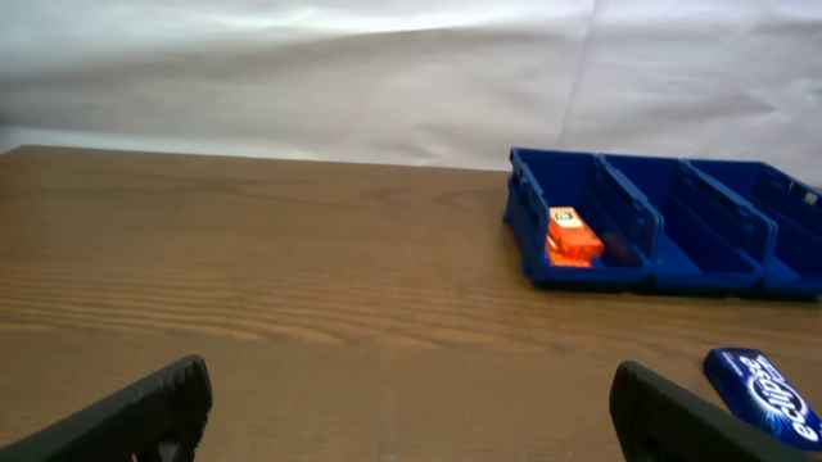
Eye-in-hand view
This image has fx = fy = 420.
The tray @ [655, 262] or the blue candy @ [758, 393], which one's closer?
blue candy

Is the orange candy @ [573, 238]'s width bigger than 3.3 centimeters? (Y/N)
Y

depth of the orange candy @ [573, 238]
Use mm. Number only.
387

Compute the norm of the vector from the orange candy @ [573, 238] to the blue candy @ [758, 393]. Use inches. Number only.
6.7

